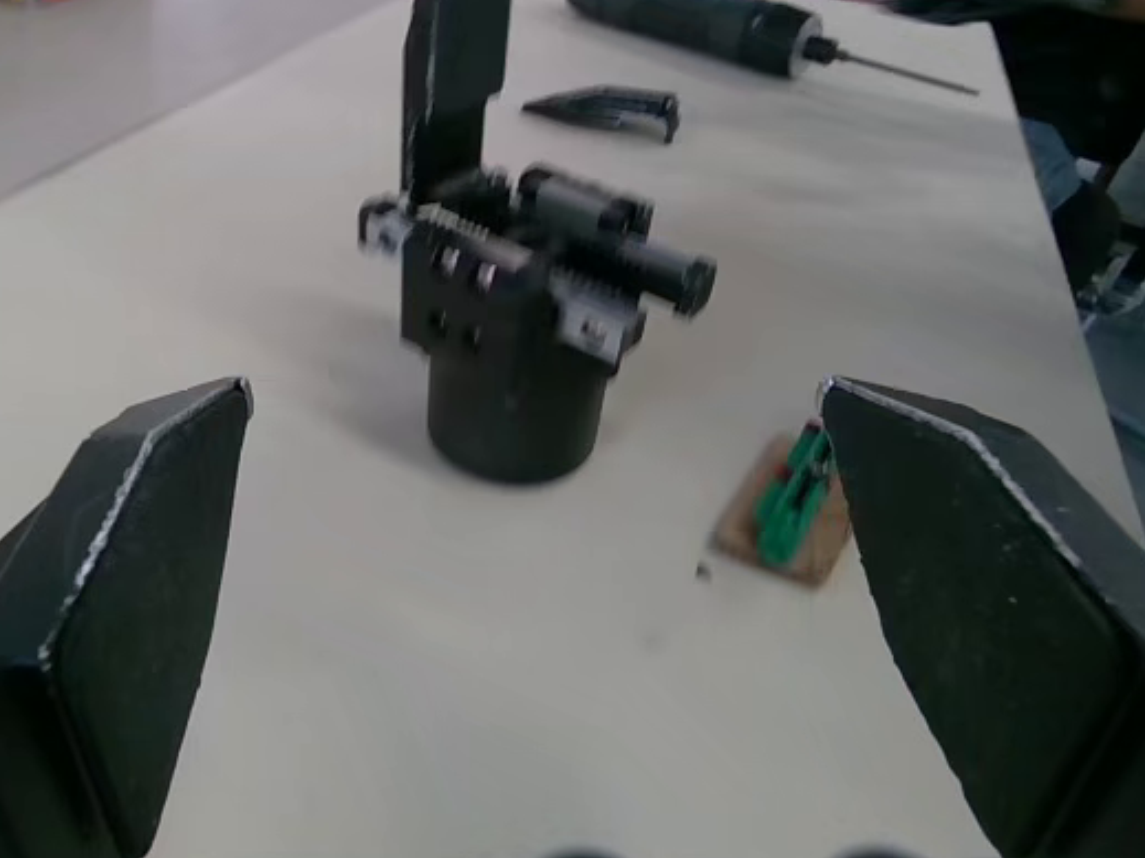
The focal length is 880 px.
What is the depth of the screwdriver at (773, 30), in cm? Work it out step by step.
True span ≈ 3.8 cm
Edges: (764, 70), (781, 2)
Apparent span = √((781 - 764)² + (70 - 2)²) = 70 px
Distance = focal length · true span / apparent span = 880 · 3.8 / 70 = 47.8 cm
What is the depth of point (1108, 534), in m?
0.066
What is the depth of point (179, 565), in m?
0.079
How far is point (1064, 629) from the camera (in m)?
0.063
